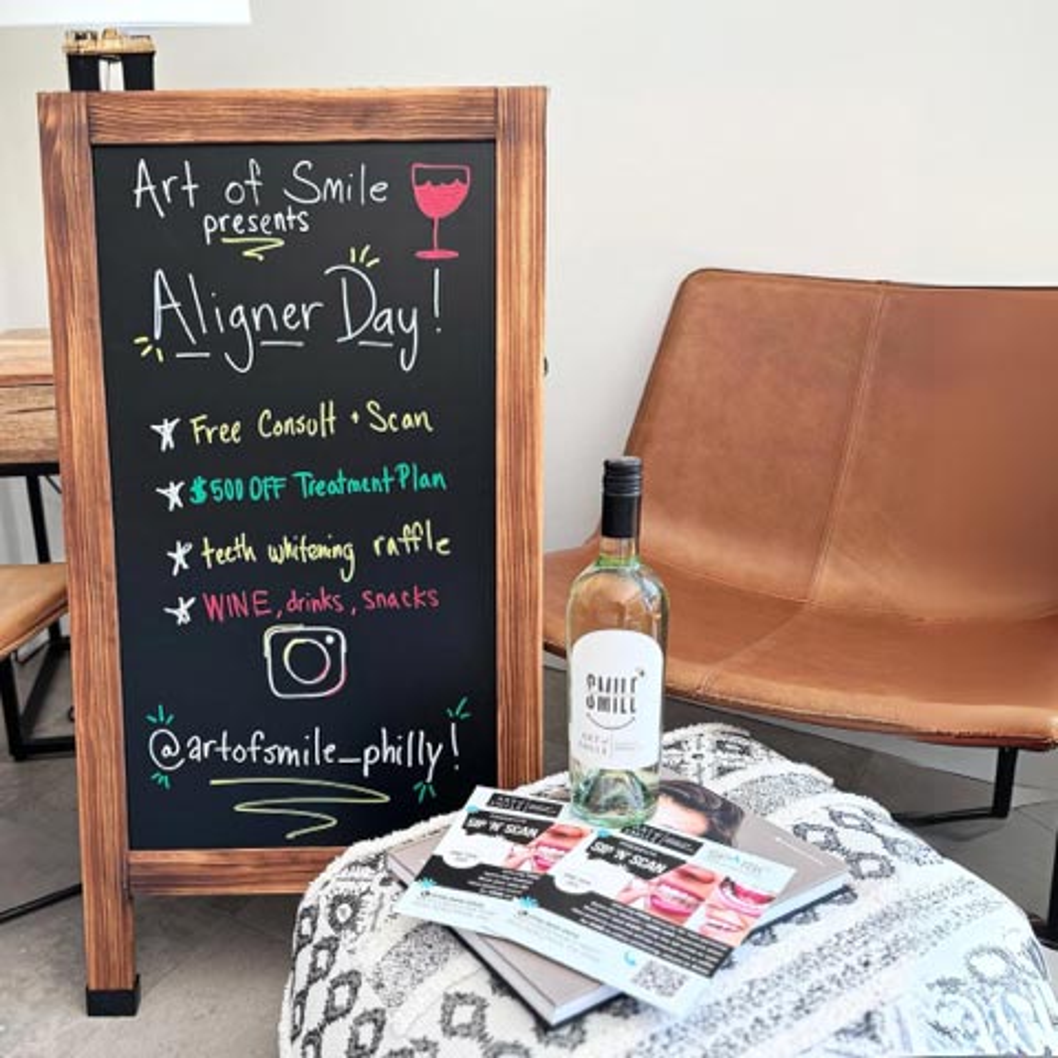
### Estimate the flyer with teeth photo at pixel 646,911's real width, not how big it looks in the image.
Best guess: 0.14 m.

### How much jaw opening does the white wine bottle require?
I'd put it at 0.08 m.

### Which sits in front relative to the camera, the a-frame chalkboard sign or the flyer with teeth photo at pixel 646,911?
That's the flyer with teeth photo.

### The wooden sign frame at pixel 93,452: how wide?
Best guess: 0.47 m.

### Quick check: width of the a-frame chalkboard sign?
Approximately 0.46 m.

